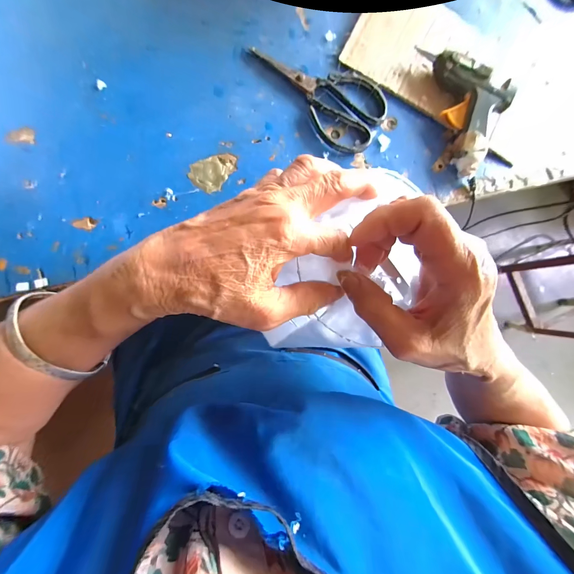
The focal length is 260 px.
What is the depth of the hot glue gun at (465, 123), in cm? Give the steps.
Edges: (453, 51), (473, 184)
Actual size: about 17.6 cm
Size in pixels = sqrt((473 - 453)^2 + (184 - 51)^2) = 134 px
Distance from the camera = focal length * actual size / size in pixels = 260 * 17.6 / 134 = 34.1 cm
